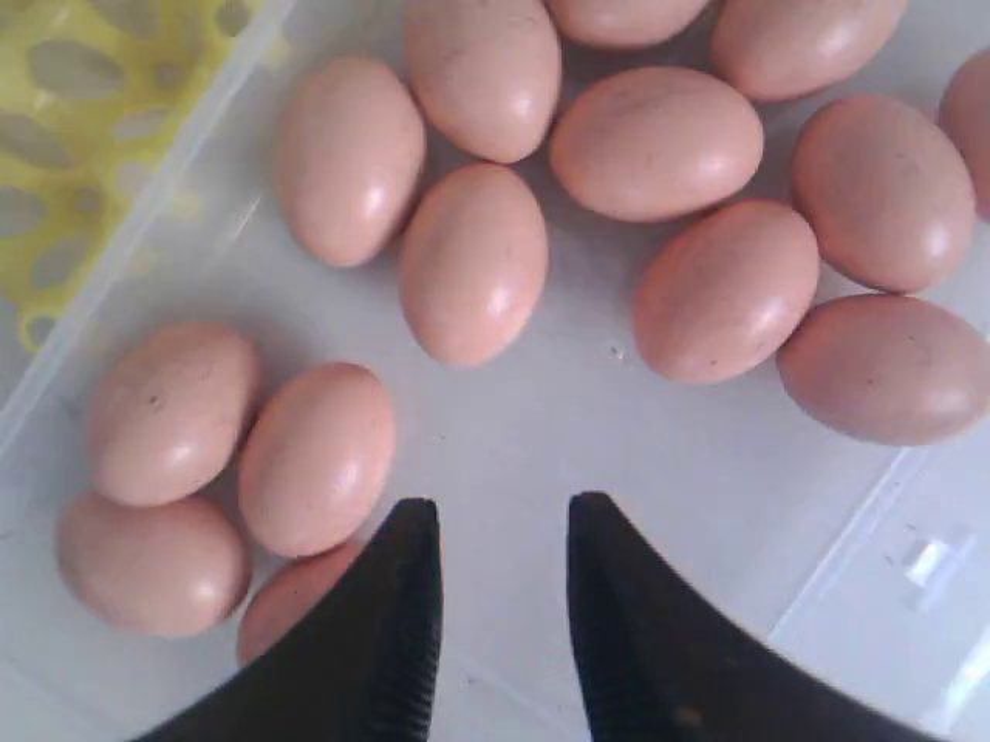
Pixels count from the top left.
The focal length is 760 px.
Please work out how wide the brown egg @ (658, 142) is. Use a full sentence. The estimated width of the brown egg @ (658, 142) is 0.055 m.
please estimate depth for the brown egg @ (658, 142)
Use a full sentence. The brown egg @ (658, 142) sits 0.201 m from the camera.
